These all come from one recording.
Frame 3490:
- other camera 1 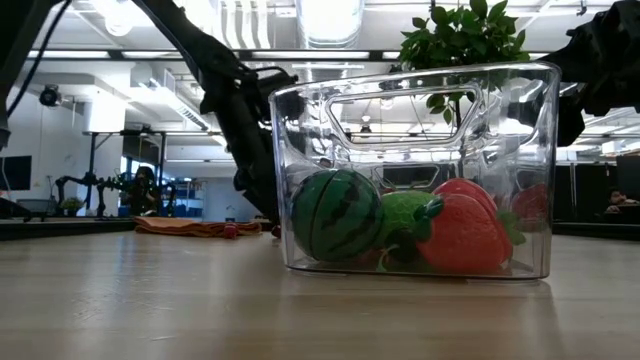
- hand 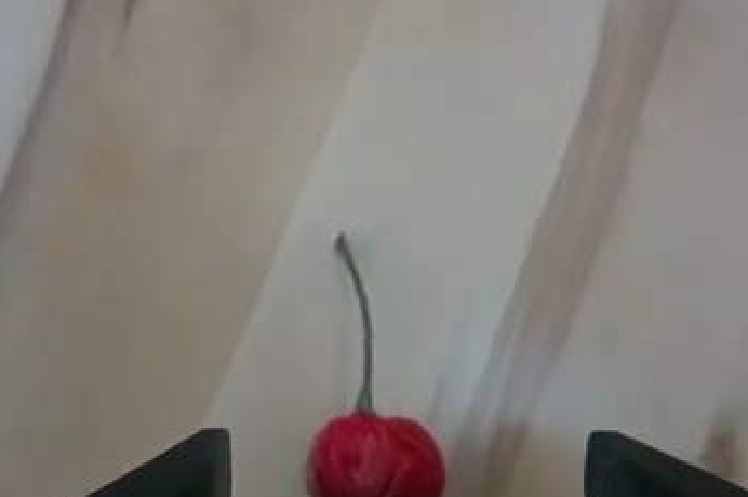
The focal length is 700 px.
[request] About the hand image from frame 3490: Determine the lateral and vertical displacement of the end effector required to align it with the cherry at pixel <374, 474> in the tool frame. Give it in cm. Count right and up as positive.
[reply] -0.6, -0.4
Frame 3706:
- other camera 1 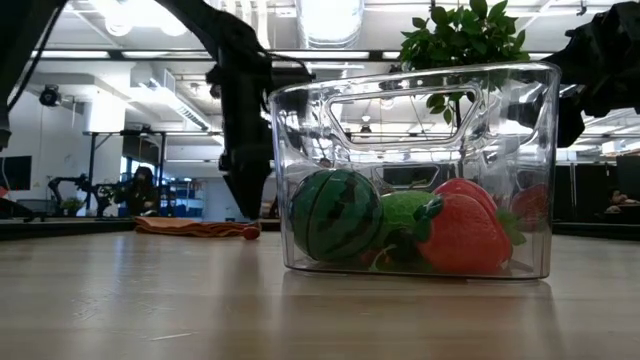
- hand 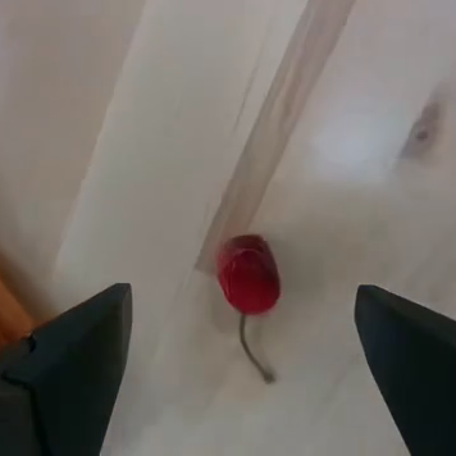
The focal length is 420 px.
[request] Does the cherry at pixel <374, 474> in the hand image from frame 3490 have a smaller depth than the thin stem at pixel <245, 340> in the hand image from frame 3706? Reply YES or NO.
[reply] YES
